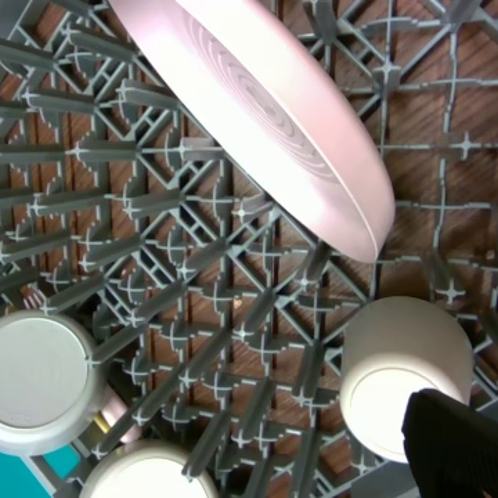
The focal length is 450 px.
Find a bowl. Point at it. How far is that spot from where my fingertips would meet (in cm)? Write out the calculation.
Where the fingertips would meet: at (193, 412), depth ~ 9.5 cm
Bowl: at (33, 381), depth ~ 33.4 cm
Ahead = object depth - fingertip depth = 33.4 - 9.5 = 23.9 cm
Right of the fingertips ~ -11.9 cm
Down from the fingertips ~ 6.5 cm
Straight-line distance = sqrt(ahead**2 + right**2 + down**2) = sqrt(23.9**2 + (-11.9)**2 + 6.5**2) = 27.5 cm
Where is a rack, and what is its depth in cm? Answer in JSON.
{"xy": [219, 443], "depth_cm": 36.1}
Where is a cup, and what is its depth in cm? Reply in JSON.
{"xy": [406, 374], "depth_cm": 21.8}
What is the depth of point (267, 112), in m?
0.302
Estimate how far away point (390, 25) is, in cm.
28.4
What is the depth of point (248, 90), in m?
0.299
